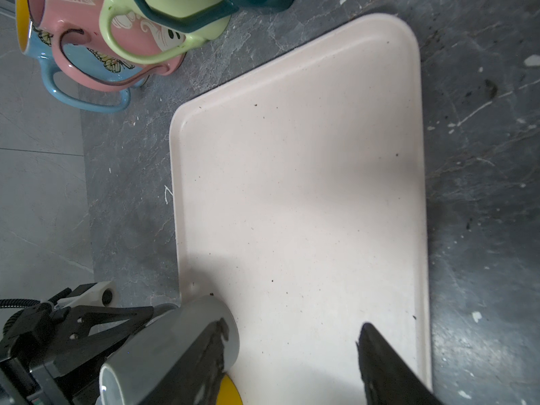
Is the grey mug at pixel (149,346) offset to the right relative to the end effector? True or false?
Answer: False.
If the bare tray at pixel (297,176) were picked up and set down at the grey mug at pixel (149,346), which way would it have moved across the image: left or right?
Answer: left
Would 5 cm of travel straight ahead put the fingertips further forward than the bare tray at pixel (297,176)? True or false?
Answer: False.
